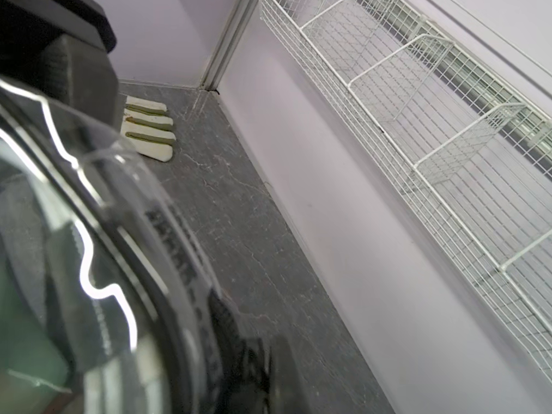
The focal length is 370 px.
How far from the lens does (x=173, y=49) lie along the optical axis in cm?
73.8

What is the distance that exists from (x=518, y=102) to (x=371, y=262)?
11.75 inches

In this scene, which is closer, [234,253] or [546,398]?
[546,398]

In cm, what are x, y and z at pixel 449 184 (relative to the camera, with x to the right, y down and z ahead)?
(23.2, -3.1, 50.5)

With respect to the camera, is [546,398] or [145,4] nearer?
[546,398]

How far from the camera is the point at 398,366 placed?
59.4cm

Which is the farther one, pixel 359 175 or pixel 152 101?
pixel 152 101

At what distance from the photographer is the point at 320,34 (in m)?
0.624

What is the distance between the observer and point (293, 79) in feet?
2.283

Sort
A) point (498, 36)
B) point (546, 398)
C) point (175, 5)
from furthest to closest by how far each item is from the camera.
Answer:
point (175, 5), point (546, 398), point (498, 36)

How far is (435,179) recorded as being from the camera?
511 mm

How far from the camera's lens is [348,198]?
0.633 metres

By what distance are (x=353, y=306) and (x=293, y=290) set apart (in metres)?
0.108

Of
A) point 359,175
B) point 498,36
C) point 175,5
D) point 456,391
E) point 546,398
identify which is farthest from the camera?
point 175,5

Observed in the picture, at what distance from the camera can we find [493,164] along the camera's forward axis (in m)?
0.463

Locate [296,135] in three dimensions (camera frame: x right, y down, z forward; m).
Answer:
(0.038, -0.132, 0.702)

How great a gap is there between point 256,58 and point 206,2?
148mm

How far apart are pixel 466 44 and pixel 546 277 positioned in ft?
0.888

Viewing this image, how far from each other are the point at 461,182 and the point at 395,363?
0.275 meters

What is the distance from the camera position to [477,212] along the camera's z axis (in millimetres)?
483

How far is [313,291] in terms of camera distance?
63.7cm

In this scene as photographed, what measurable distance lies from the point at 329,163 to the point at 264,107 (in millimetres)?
202

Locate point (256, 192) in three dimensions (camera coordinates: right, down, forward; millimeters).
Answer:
(-38, -32, 713)
